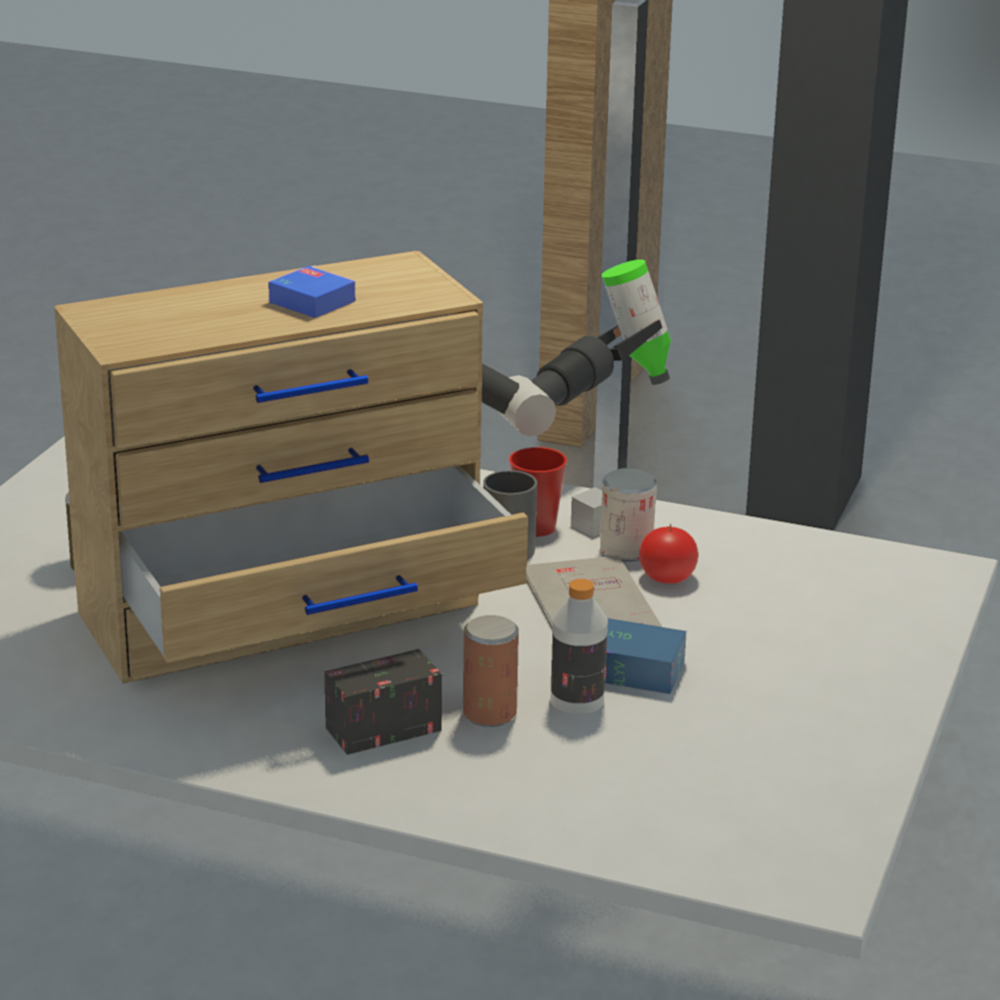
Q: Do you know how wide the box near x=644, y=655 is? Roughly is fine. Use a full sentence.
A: The span of the box near x=644, y=655 from edge to edge is 0.1m.
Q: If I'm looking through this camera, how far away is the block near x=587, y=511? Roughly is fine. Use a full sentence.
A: In this image, the depth of the block near x=587, y=511 is roughly 3.2m.
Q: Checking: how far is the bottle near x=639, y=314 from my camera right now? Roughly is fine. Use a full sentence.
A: The camera sees the bottle near x=639, y=314 at a depth of 3.4m.
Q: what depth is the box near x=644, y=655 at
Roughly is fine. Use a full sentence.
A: From the viewpoint of this photo, the box near x=644, y=655 is 2.8m away.
